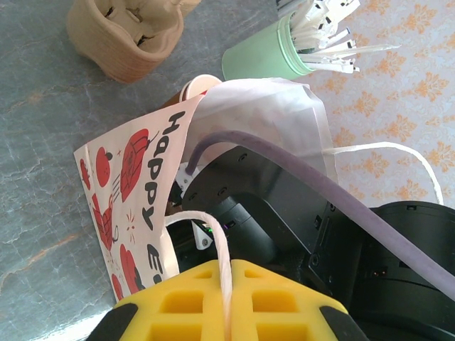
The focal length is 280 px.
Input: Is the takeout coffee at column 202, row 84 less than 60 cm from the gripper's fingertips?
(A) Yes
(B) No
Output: (A)
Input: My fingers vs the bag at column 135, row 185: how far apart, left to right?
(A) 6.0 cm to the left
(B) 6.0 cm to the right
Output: (A)
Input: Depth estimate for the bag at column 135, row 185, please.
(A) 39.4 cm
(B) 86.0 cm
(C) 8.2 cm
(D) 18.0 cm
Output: (D)
